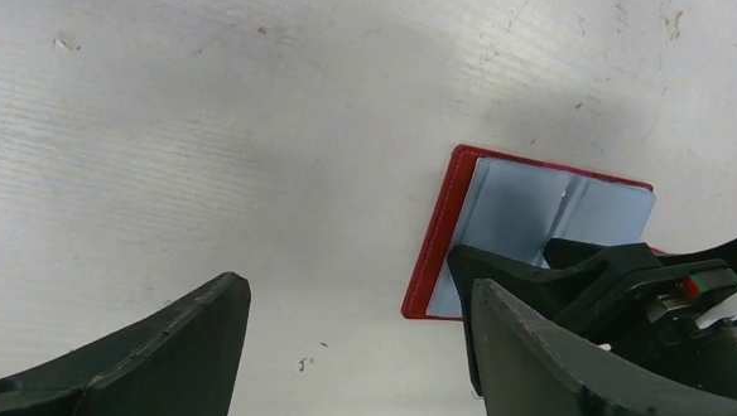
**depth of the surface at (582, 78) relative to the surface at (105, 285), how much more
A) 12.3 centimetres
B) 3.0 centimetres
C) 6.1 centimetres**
C

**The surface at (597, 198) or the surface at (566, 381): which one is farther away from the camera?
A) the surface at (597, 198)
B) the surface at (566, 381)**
A

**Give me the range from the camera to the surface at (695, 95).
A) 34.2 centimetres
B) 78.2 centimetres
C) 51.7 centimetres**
A

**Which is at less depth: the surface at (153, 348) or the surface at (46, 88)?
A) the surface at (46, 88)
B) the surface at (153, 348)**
B

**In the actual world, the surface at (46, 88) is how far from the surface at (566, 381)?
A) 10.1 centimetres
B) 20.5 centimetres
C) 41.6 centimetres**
B

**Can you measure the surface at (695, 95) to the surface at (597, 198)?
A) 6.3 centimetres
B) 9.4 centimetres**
B

